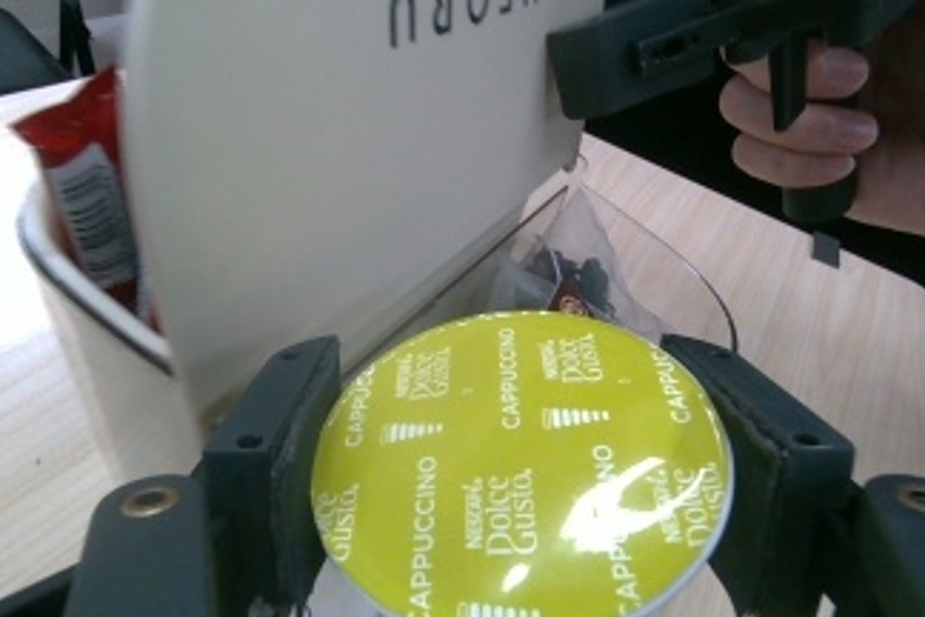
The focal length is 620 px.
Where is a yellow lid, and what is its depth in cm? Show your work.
Location: (526, 478)
Edges: (315, 479), (729, 479)
Apparent size = 729 - 315 = 414 px
Physical size ≈ 5.0 cm
Depth = focal length × physical size / apparent size = 620 × 5.0 / 414 = 7.5 cm
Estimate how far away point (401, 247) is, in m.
0.143
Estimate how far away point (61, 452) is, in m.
0.241
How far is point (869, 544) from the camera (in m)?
0.062
